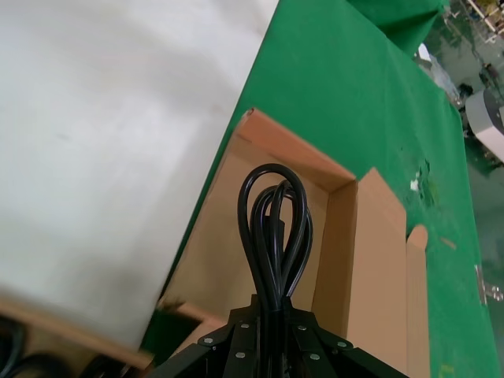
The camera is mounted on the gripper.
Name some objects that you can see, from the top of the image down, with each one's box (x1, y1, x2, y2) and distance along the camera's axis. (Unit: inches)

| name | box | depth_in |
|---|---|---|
| open brown cardboard box | [161, 109, 408, 373] | 13.9 |
| open brown cardboard box | [0, 293, 154, 375] | 8.9 |

